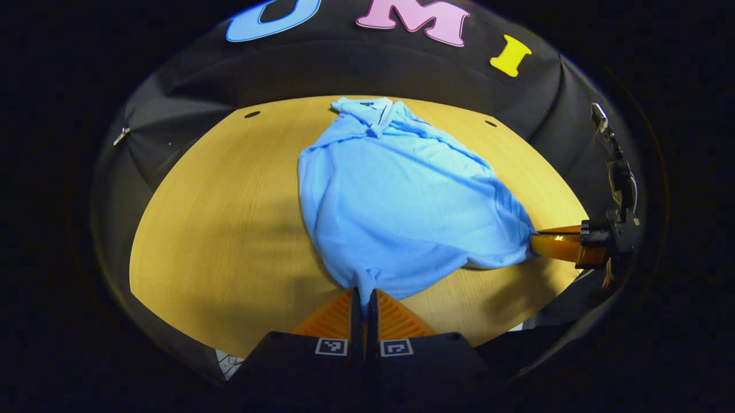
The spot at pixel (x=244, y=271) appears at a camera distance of 150 millimeters.
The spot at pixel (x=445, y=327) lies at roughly 127 millimeters from the camera.
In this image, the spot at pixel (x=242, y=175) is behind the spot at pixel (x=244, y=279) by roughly 96 millimeters.
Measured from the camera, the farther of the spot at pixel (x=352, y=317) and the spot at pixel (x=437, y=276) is the spot at pixel (x=437, y=276).
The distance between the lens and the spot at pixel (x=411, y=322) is 88 millimeters.
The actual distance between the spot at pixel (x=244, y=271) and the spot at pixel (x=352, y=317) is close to 129 millimeters.
